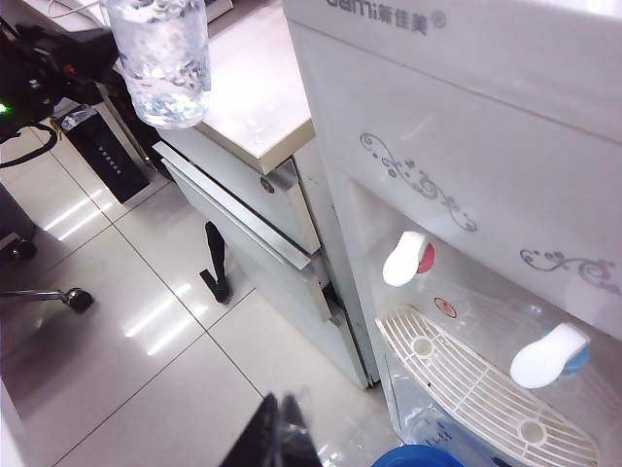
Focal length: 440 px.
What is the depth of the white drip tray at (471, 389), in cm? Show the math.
Real size: about 6.2 cm
Edges: (464, 425), (502, 372)
Size in pixels = sqrt((502 - 464)^2 + (425 - 372)^2) = 65 px
Depth = focal length * real size / size in pixels = 440 * 6.2 / 65 = 42.0 cm
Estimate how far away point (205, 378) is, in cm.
123.6
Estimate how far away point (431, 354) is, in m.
0.45
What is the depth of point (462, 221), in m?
0.24
